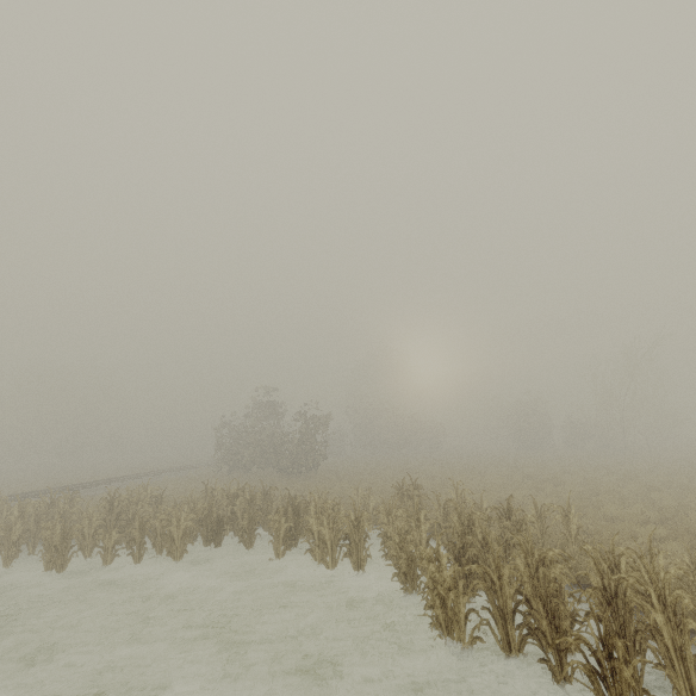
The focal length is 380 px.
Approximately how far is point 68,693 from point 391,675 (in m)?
5.42

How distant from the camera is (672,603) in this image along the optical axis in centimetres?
484

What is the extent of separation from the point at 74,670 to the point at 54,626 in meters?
2.25

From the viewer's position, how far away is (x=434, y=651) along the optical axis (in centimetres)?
709

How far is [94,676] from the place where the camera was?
279 inches

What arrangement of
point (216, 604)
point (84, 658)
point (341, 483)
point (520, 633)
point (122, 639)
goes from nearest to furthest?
point (520, 633) < point (84, 658) < point (122, 639) < point (216, 604) < point (341, 483)

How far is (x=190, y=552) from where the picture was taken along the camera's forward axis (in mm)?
13237

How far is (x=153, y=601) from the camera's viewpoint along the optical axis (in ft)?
32.3

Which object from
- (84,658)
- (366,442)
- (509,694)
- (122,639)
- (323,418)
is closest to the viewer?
(509,694)

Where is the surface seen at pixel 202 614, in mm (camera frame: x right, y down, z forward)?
(-3350, 6208, 9080)

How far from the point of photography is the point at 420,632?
305 inches

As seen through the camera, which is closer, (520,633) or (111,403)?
(520,633)

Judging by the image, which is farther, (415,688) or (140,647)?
(140,647)

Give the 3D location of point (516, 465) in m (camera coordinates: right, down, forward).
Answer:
(12.88, 9.09, 28.76)

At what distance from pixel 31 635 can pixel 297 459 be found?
20.8 meters

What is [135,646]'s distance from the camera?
7.94 metres

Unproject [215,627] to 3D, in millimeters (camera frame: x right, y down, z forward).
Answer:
(-2850, 6090, 8489)

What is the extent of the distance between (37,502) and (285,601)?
34.3 feet

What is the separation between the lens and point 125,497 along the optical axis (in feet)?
48.2

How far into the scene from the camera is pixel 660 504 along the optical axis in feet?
45.7

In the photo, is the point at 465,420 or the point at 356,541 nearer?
the point at 356,541

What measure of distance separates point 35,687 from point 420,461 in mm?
30688

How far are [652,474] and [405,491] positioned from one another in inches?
662
